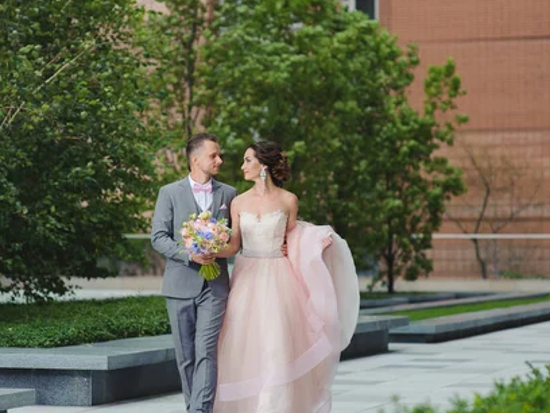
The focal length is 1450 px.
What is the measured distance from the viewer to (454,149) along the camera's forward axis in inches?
1842

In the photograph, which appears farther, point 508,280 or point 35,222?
point 508,280

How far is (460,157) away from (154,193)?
26827 mm

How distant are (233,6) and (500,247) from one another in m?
14.5

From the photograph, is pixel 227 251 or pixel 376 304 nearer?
pixel 227 251

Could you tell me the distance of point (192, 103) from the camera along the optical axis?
2886 cm

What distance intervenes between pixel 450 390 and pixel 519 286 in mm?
27187

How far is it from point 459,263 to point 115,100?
25.2m

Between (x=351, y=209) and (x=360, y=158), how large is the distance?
1.63m

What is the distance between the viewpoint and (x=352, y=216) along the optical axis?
30.2 m

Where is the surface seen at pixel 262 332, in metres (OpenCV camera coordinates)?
(-0.09, 0.91, 10.41)

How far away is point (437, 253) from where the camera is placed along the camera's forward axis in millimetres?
43209

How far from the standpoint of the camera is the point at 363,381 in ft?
49.8

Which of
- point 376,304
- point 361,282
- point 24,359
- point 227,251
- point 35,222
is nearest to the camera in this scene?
point 227,251

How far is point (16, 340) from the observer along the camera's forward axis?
13.6 metres

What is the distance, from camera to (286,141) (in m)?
29.5

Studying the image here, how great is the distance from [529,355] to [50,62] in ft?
23.7

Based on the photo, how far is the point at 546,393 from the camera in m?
6.37

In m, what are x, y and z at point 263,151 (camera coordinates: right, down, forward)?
(-0.09, -0.41, 10.78)

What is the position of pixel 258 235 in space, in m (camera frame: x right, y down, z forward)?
(-0.12, 0.21, 10.67)

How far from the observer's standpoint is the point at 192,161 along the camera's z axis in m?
10.7

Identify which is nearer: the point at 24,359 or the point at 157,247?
the point at 157,247

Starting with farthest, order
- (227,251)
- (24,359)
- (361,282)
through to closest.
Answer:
(361,282) → (24,359) → (227,251)
